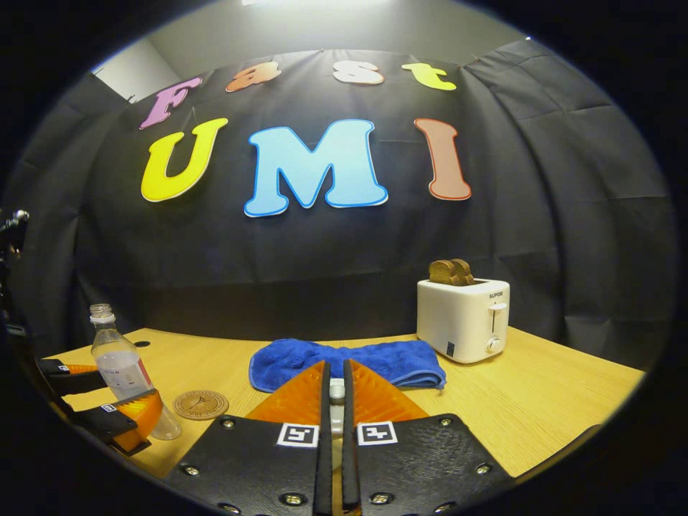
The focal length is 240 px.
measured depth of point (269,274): 22.0 in.
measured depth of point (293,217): 22.2 in.
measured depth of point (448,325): 14.8 in.
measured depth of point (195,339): 21.1 in.
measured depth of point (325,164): 22.5 in.
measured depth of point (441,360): 14.8 in.
